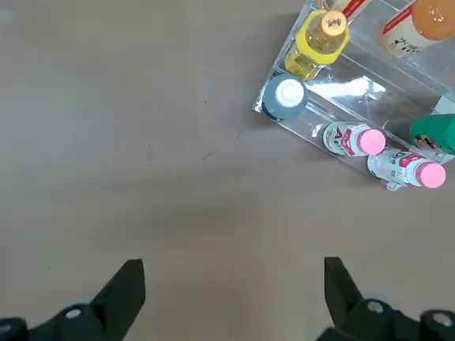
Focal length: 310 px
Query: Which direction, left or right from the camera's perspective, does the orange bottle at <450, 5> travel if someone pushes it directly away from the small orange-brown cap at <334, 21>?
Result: Right.
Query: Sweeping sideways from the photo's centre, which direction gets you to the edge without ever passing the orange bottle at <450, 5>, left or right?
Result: Left.
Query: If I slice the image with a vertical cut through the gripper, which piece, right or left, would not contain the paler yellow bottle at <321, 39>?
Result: Left.
